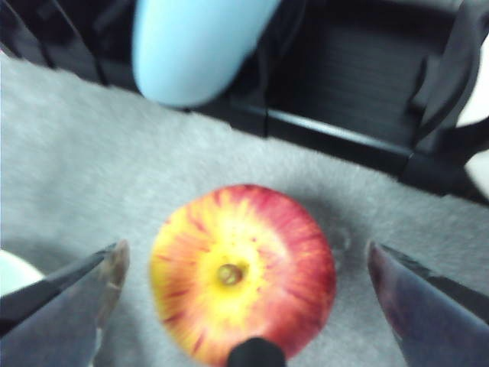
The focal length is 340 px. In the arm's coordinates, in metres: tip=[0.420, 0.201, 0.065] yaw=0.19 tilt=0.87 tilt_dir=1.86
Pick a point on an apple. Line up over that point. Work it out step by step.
Apple: pixel (242, 269)
Where the gripper would land: (250, 249)
Error right in the image ≈ -0.001 m
Error up in the image ≈ -0.012 m
Image right, in the arm's axes = (cos(yaw), sin(yaw)) = (cos(0.19), sin(0.19)) = (0.982, 0.189)
Image up, in the arm's axes = (-sin(yaw), cos(yaw)) = (-0.189, 0.982)
Move = error right × image right + error up × image up = -0.001 × (0.982, 0.189) + (-0.012) × (-0.189, 0.982) = (0.001, -0.012) m
Goal = tip + move = (0.420, 0.201) + (0.001, -0.012) = (0.421, 0.189) m
Length of the move = √(0.001² + (-0.012)²) = 0.012 m
Lined up before the move (within 0.02 m)? 0.012 < 0.02, so yes
